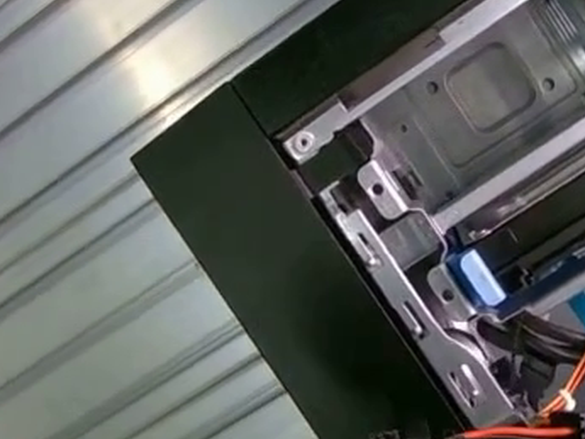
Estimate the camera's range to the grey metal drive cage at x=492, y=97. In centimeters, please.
33.0 centimeters
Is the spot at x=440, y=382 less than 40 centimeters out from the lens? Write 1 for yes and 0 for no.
1
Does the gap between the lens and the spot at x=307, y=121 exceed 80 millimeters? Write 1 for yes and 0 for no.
1
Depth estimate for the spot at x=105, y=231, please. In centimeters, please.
38.6 centimeters
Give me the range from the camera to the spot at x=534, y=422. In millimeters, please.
177 millimeters
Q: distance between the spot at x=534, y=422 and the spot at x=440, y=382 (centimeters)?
2.8 centimeters
